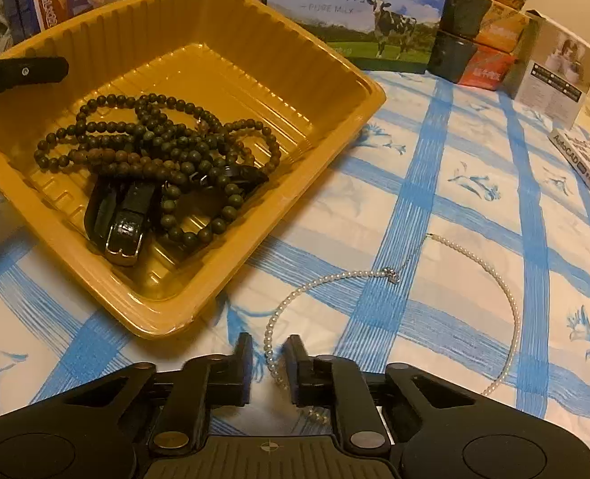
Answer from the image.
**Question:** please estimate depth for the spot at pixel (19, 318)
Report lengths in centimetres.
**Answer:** 14.6 cm

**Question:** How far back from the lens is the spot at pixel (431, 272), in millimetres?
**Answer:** 202 mm

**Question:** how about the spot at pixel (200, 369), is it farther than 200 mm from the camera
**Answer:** No

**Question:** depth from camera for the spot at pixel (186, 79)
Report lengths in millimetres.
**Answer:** 267 mm

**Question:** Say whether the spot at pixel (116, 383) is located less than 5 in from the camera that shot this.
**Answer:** Yes

